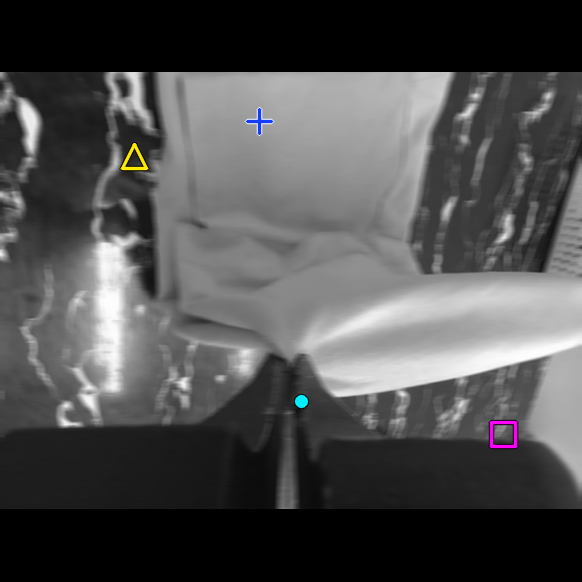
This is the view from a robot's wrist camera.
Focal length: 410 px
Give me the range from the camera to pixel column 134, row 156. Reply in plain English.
Estimated at 25.1 cm.

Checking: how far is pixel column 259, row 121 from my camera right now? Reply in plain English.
Roughly 28.8 cm from the viewpoint.

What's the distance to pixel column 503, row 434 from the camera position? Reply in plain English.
Around 68.3 cm.

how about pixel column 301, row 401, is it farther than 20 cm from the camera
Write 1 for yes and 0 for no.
0

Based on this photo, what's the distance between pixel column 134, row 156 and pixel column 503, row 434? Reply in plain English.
It's about 71.3 cm.

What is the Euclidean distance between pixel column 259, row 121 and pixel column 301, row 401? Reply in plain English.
My estimate is 24.4 cm.

